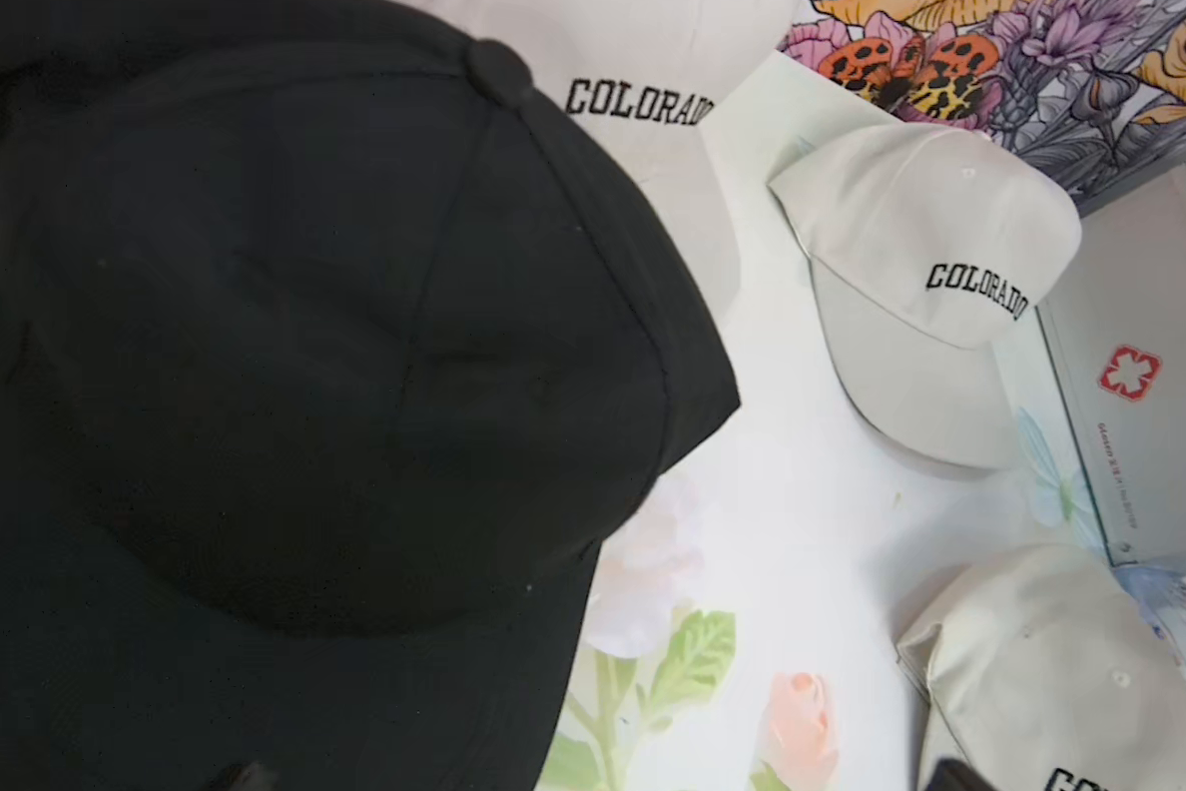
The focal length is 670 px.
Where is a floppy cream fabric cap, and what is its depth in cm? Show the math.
Location: (934, 226)
Opposite edges: (864, 417), (949, 128)
Size in the image = sqrt((949 - 864)^2 + (417 - 128)^2) = 301 px
Real size: about 18.5 cm
Depth = focal length * real size / size in the image = 670 * 18.5 / 301 = 41.2 cm
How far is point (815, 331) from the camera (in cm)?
40.8
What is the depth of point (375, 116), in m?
0.139
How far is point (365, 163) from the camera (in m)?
0.138
